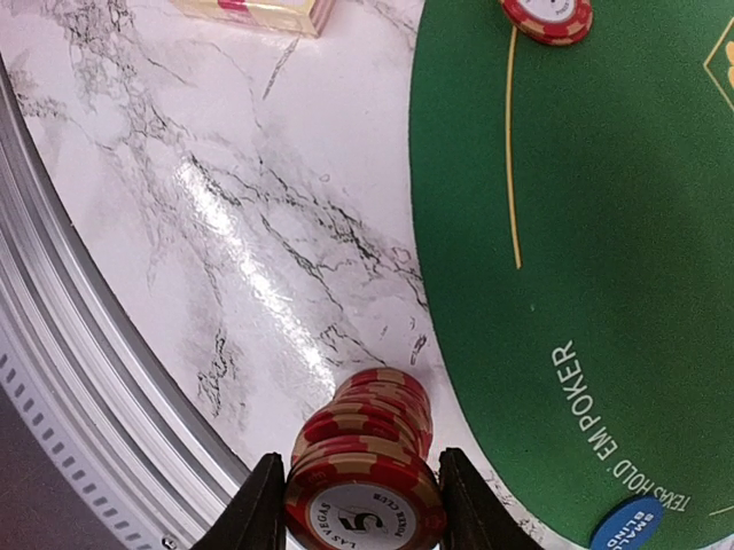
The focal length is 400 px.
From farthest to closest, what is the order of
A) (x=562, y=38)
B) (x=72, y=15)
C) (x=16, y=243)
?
(x=16, y=243)
(x=72, y=15)
(x=562, y=38)

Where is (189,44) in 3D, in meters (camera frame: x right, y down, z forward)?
(-0.072, -0.098, 0.140)

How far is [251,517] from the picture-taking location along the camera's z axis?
2.54 inches

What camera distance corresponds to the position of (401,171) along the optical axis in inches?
5.59

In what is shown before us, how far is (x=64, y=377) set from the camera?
17.1 cm

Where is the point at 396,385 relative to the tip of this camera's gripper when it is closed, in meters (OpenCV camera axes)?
(0.013, -0.011, 0.043)

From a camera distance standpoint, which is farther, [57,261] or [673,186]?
[57,261]

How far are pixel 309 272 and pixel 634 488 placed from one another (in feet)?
0.66

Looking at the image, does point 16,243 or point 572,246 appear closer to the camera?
point 572,246

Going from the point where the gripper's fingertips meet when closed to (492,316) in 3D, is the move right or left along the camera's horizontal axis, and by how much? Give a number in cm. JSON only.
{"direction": "right", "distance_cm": 5.1}

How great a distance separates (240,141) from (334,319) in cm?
7.9

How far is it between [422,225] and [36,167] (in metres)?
0.20

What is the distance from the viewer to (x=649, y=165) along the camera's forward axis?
131 mm

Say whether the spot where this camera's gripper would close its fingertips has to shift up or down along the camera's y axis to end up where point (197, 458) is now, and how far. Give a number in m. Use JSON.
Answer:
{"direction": "down", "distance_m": 0.040}

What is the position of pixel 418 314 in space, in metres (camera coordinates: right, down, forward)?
(0.023, 0.016, 0.150)

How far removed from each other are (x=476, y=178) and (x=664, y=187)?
0.290 ft

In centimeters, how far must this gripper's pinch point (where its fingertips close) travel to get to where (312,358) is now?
6.7

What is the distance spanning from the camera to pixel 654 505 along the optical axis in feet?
0.49

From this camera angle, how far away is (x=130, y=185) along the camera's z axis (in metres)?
0.15

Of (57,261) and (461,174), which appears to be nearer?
(461,174)

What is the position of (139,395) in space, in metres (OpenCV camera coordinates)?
(-0.107, 0.061, 0.168)

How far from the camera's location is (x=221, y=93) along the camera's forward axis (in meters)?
0.14

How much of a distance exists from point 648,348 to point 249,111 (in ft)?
0.65

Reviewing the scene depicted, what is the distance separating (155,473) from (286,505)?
0.14 metres

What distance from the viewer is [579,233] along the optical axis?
138mm

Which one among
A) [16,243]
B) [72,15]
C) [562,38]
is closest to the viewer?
[562,38]

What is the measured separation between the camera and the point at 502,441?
0.15 m
